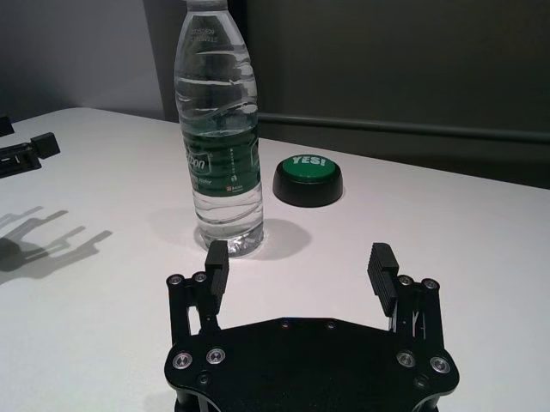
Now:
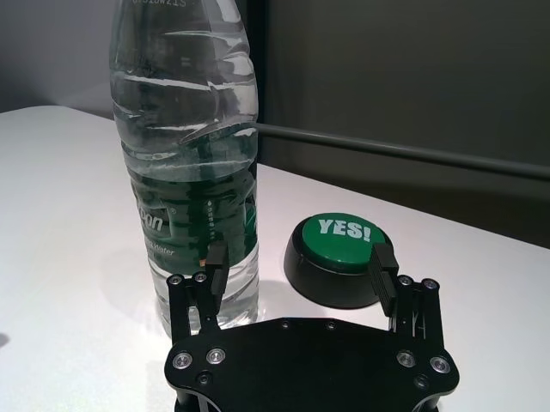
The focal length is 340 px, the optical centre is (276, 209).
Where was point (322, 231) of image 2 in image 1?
[295, 162]
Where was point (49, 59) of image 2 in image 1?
[76, 69]
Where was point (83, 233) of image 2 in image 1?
[136, 182]
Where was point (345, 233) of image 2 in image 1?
[309, 162]
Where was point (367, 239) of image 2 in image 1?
[322, 164]
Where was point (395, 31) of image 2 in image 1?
[353, 28]
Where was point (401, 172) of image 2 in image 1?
[370, 145]
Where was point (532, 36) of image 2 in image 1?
[457, 26]
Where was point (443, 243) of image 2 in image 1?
[380, 172]
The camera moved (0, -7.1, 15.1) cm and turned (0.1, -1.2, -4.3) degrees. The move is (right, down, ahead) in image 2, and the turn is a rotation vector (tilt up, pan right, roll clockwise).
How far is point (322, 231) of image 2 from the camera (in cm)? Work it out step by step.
In image 1: (295, 162)
Lens distortion: small
With the camera's turn undone = (295, 162) rotated by (-0.1, 1.2, 4.3) degrees = (306, 164)
Disparity in y = 164 - 231 = -67 px
Pixels from centre = 164 - 209 = -45 px
Depth = (focal length * move down - pixels from centre * move ahead) / disparity = (340 * (-7.1) - (-45) * 15.1) / (-67) = (-2414 - (-679.5)) / (-67) = -1734.5 / (-67) = 25.9 cm
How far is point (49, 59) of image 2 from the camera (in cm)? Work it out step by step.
In image 1: (76, 69)
Lens distortion: small
With the camera's turn undone = (76, 69) rotated by (-0.1, 1.2, 4.3) degrees = (96, 57)
Disparity in x = 96 - 49 = 47 px
Pixels from centre = 96 - 276 = -180 px
Depth = (focal length * move right - pixels from centre * move ahead) / disparity = (340 * 0 - (-180) * 15.1) / 47 = (0 - (-2718)) / 47 = 2718 / 47 = 57.8 cm
